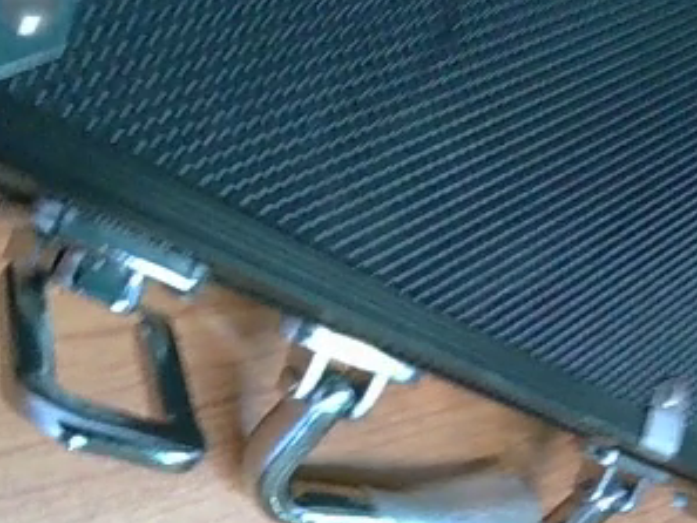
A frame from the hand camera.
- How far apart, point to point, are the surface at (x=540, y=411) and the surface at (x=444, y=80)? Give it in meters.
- 0.059 meters
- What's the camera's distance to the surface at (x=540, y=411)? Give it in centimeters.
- 15.5 centimeters
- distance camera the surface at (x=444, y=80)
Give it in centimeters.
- 13.3 centimeters
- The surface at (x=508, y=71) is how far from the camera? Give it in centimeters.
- 14.0 centimeters
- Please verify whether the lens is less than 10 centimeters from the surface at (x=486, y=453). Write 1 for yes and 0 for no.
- 0
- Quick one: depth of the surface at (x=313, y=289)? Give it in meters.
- 0.123 meters
